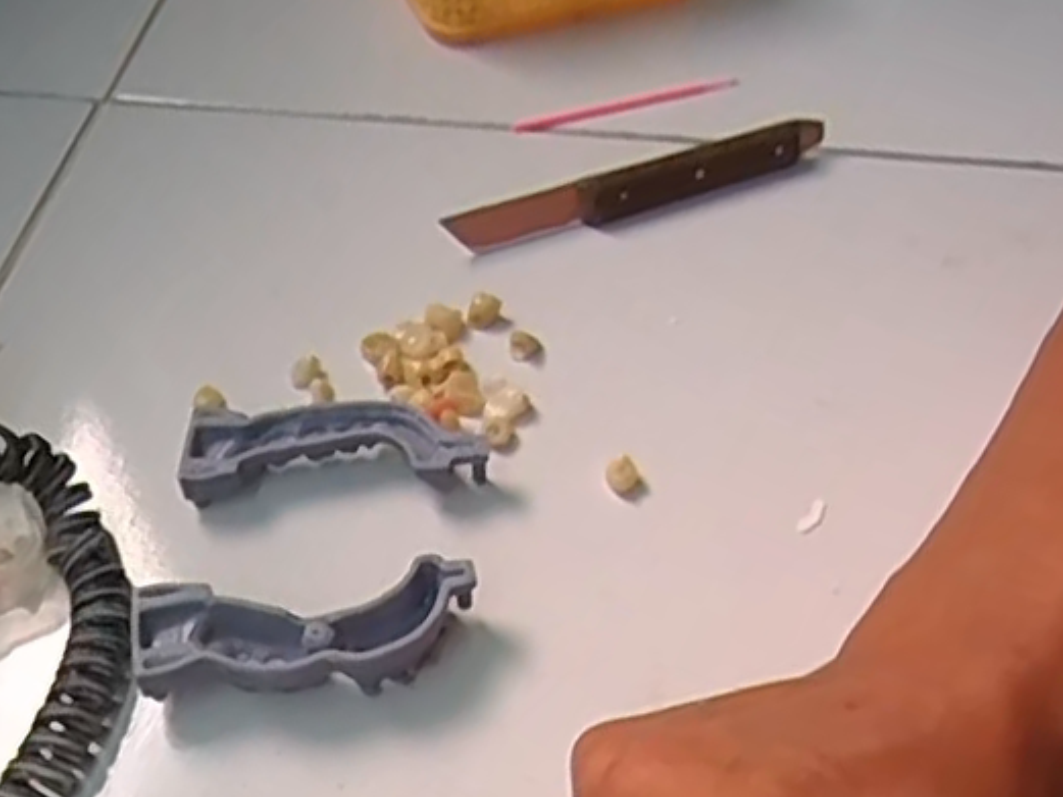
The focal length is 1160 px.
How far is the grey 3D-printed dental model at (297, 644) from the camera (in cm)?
30.6
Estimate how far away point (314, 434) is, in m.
0.338
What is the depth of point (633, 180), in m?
0.423
